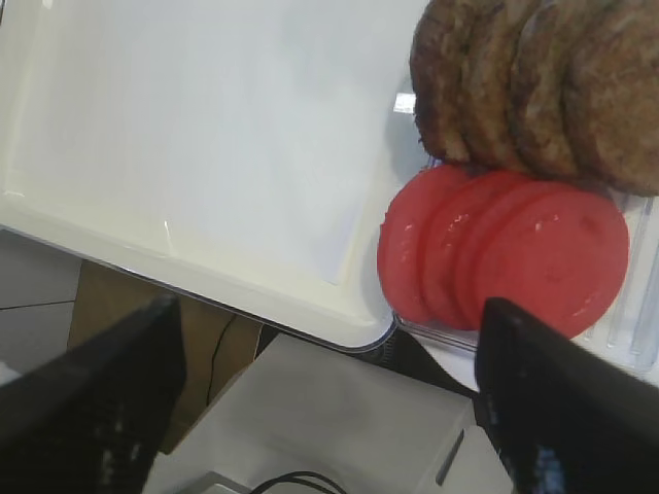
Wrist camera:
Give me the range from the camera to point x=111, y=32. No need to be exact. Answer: about 38 centimetres
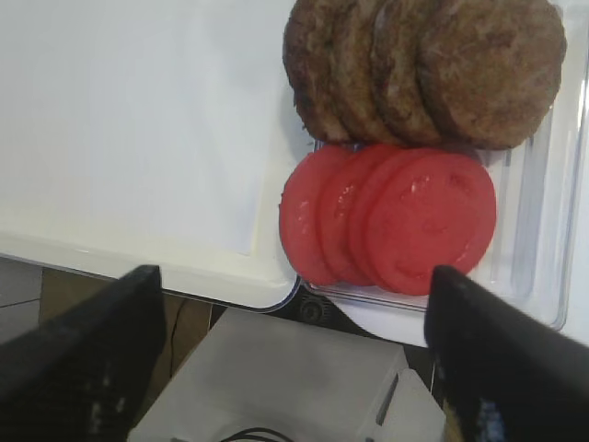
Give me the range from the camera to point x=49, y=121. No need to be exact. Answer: about 37 centimetres
